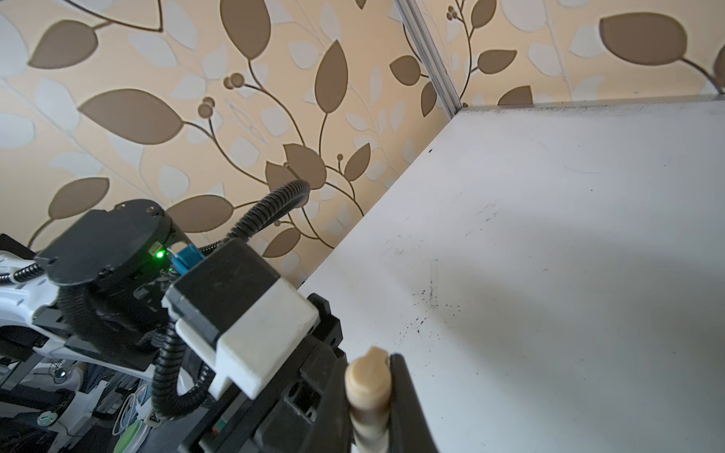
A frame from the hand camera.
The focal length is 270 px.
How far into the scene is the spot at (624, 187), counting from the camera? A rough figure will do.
It's about 0.35 metres away.

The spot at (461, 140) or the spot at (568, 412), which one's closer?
The spot at (568, 412), by the look of it.

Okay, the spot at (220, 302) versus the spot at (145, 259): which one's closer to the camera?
Looks like the spot at (220, 302).

